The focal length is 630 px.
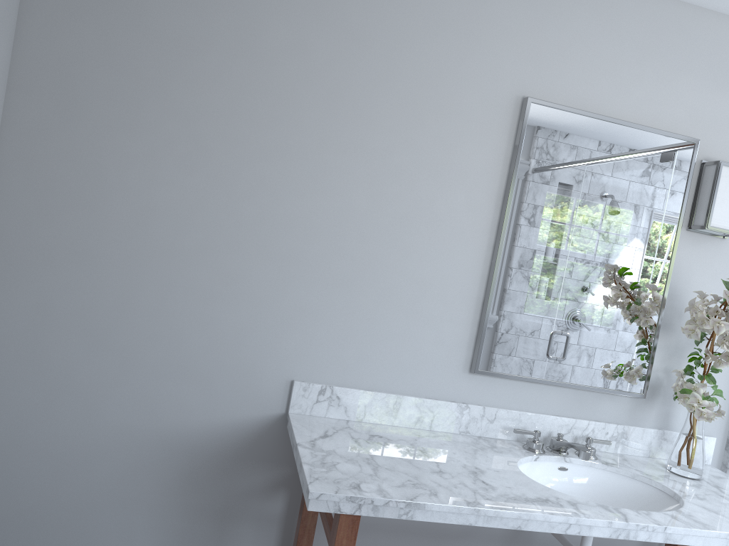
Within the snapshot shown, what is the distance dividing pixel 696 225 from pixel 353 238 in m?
1.28

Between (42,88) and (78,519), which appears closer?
(42,88)

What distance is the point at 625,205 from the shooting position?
227 centimetres

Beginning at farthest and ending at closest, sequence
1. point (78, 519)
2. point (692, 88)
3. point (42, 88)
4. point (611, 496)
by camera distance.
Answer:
1. point (692, 88)
2. point (611, 496)
3. point (78, 519)
4. point (42, 88)

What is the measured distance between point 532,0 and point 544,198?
0.68 meters

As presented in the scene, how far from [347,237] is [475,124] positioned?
590 millimetres

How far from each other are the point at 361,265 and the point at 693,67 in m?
1.43

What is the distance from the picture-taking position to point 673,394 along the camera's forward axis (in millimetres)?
2409

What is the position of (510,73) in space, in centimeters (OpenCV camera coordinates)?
(50, -69, 217)

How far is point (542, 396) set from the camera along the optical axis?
2.30 metres

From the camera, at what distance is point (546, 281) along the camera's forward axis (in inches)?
88.1

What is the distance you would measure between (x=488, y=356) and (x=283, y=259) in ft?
2.60

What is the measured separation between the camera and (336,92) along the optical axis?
206 cm

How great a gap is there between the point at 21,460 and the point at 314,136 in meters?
1.38

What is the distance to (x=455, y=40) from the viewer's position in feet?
6.98

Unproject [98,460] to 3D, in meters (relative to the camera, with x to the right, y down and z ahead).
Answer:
(-0.85, 0.60, 2.01)

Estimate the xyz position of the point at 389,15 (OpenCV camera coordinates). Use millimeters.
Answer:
(81, -847, 2077)

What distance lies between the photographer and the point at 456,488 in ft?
5.57

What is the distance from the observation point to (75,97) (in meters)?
1.91

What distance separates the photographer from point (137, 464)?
204cm

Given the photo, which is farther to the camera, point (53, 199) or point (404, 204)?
point (404, 204)

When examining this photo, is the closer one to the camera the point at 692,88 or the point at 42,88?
the point at 42,88

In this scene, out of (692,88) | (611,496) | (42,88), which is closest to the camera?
(42,88)
